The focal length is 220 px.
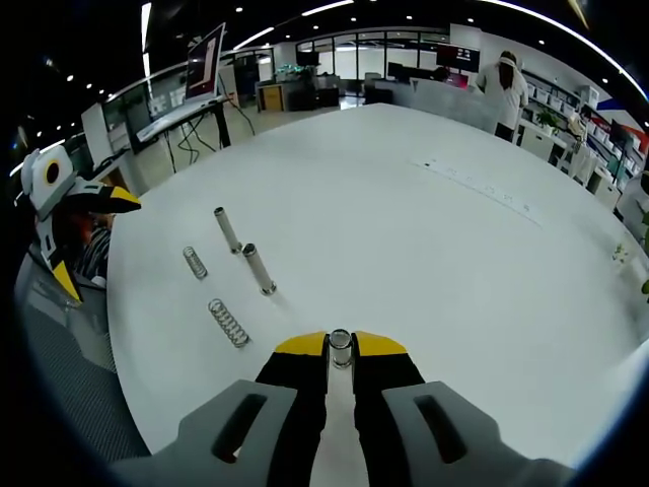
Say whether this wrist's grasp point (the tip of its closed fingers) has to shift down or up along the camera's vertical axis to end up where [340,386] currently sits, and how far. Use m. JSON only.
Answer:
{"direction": "down", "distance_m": 0.046}

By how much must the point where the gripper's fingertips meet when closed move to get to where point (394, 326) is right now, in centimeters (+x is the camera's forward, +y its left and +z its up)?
(3.8, -4.7, -1.0)

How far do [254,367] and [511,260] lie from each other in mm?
301

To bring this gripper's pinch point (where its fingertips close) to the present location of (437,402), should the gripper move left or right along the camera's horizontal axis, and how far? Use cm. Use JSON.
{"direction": "right", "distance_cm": 2.8}

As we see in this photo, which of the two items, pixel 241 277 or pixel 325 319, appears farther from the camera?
pixel 241 277

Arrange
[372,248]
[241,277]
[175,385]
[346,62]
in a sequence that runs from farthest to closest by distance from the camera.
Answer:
1. [346,62]
2. [372,248]
3. [241,277]
4. [175,385]

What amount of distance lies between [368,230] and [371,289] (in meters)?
0.080

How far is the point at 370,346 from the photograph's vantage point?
9.0cm

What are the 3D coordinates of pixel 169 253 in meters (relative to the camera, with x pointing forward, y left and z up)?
(0.237, 0.228, -0.019)

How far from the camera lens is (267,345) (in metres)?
0.156

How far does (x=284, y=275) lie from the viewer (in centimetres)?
20.8

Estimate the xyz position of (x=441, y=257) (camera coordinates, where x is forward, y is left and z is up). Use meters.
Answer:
(0.213, -0.118, -0.019)

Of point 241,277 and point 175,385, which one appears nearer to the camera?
point 175,385

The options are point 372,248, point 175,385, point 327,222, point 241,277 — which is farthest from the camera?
point 327,222

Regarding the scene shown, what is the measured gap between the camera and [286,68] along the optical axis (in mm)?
3743

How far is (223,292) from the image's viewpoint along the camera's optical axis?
0.636ft

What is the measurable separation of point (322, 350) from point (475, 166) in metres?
0.485

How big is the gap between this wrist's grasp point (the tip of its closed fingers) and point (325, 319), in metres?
0.049

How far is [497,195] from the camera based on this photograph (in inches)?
11.93

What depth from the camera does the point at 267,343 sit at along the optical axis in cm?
15.7

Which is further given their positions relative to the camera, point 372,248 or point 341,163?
point 341,163

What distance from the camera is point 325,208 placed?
284 mm

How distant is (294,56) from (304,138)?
5.288 m

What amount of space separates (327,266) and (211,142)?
3364 mm

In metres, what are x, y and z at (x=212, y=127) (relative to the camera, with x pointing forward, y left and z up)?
(3.284, 2.342, 2.177)

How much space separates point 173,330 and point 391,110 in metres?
1.010

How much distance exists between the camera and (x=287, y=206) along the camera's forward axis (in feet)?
0.960
